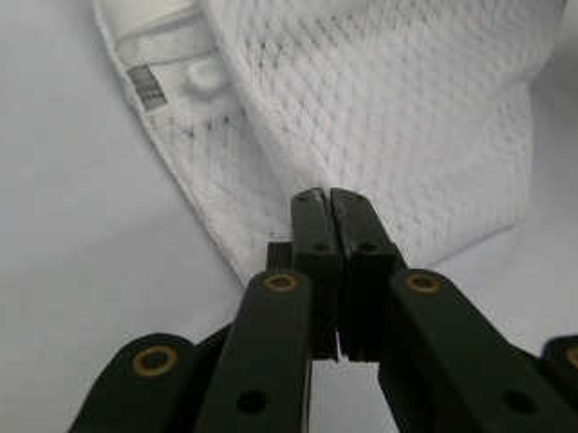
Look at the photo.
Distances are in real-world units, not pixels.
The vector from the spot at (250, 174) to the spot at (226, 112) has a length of 2.5 cm.
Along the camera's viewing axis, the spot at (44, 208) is 10.8 cm out.
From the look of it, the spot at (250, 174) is 12.4 cm from the camera.
